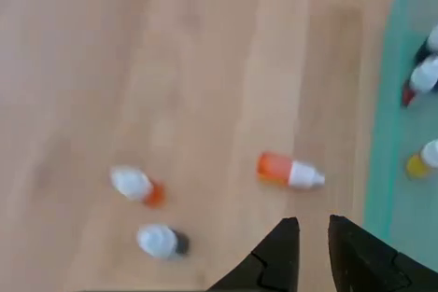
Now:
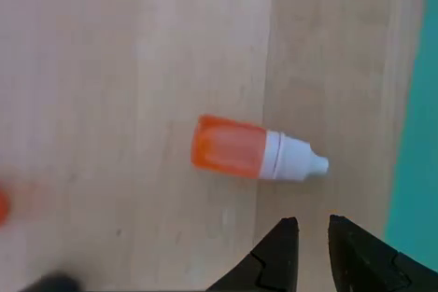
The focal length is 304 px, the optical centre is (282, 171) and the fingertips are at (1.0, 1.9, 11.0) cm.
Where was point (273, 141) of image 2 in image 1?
[295, 166]
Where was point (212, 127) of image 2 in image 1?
[267, 157]
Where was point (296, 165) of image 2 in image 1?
[306, 177]
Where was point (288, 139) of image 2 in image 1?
[303, 165]
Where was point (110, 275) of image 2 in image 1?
[210, 240]
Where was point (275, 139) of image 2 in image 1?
[296, 165]
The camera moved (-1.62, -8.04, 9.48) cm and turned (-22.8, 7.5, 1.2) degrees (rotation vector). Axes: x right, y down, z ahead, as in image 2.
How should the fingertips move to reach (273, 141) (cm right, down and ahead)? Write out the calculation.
In image 1: (295, 166)
Lens distortion: small
Corrected for the turn = (295, 166) rotated by (22.8, -7.5, -1.2) degrees = (252, 37)
Parallax in y = 37 - 141 = -104 px
Pixels from centre = 37 - 171 = -134 px
Depth = (focal length × move down - pixels from centre × move ahead) / parallax = (304 × (-8.04) - (-134) × 9.48) / (-104) = (-2444.16 - (-1270.32)) / (-104) = -1173.84 / (-104) = 11.3 cm
Right of the camera = (x - centre x) × depth / focal length = (273 - 282) × 11.3 / 304 = -0.3 cm
Down from the camera = (y - centre y) × depth / focal length = (141 - 171) × 11.3 / 304 = -1.1 cm
From the fingertips = (right, down, depth) - fingertips = (-0.3, -1.1, 11.3) - (1.0, 1.9, 11.0) = (-1.3, -3.0, 0.3) cm
Would closing now pinch that exact spot? no
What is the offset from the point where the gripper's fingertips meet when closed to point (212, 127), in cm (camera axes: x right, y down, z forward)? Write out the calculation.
In image 1: (267, 157)
Lens distortion: small
Corrected for the turn = (267, 157) rotated by (22.8, -7.5, -1.2) degrees = (221, 26)
Parallax in y = 26 - 127 = -101 px
Pixels from centre = 26 - 171 = -145 px
Depth = (focal length × move down - pixels from centre × move ahead) / parallax = (304 × (-8.04) - (-145) × 9.48) / (-101) = (-2444.16 - (-1374.6)) / (-101) = -1069.56 / (-101) = 10.6 cm
Right of the camera = (x - centre x) × depth / focal length = (212 - 282) × 10.6 / 304 = -2.4 cm
Down from the camera = (y - centre y) × depth / focal length = (127 - 171) × 10.6 / 304 = -1.5 cm
From the fingertips = (right, down, depth) - fingertips = (-2.4, -1.5, 10.6) - (1.0, 1.9, 11.0) = (-3.4, -3.4, -0.4) cm
Would closing now pinch that exact spot? no
